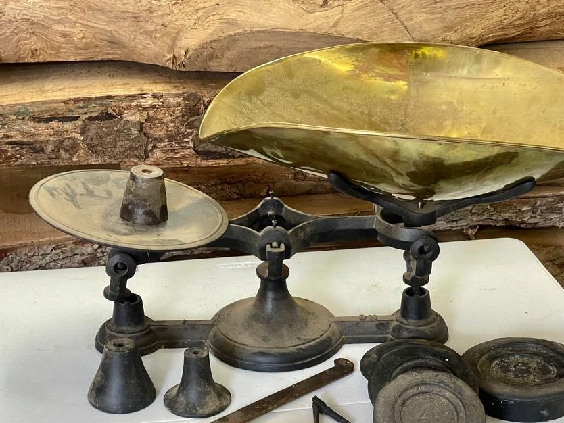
- Jaw opening for the cone-shaped iron weight at (x=121, y=380), in m? Just the number.
= 0.070
- What's the length of the vector from the metal rod at (x=262, y=406) to the cone-shaped iron weight at (x=121, y=380), in m? Just the number.
= 0.132
- What's the camera's distance to the cone-shaped iron weight at (x=121, y=380), in m? Just the number.
= 1.164
